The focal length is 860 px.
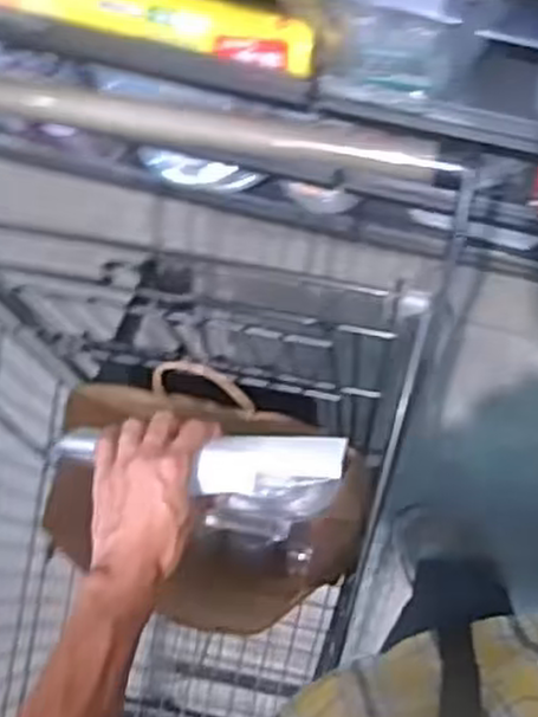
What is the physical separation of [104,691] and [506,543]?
1.025 meters

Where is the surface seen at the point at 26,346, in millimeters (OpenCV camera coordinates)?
(-243, -15, 917)

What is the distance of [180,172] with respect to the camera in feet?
4.030

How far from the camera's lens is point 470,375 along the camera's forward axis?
1.423 meters

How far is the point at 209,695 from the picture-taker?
102.6 centimetres

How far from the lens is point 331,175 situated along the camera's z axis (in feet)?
3.532

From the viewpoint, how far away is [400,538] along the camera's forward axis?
139.7cm

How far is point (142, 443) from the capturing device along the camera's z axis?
0.671 metres

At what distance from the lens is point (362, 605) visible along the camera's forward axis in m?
1.419

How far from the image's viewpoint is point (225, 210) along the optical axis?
56.78 inches

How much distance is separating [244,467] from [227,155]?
23.57 inches

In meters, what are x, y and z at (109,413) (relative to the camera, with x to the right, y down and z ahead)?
(-0.134, 0.045, 0.767)

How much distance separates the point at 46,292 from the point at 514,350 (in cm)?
94.3

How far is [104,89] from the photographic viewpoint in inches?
41.34

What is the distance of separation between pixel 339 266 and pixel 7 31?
756 millimetres

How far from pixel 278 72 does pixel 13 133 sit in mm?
774

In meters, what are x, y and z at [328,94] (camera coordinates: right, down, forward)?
(0.055, -0.244, 0.777)
